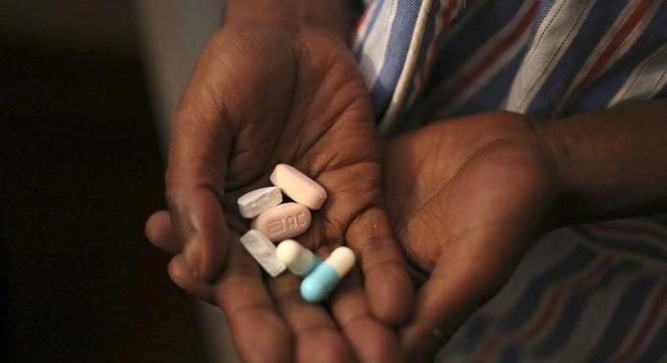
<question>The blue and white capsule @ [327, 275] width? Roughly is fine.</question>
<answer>7 mm.</answer>
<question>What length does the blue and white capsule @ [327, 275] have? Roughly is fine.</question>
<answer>18 mm.</answer>
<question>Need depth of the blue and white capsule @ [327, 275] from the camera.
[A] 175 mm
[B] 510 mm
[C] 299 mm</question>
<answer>C</answer>
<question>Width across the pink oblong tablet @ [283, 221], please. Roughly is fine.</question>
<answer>10 mm.</answer>
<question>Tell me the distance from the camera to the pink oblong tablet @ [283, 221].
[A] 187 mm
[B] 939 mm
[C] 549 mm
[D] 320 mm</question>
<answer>D</answer>
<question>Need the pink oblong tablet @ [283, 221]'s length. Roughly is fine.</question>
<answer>16 mm.</answer>
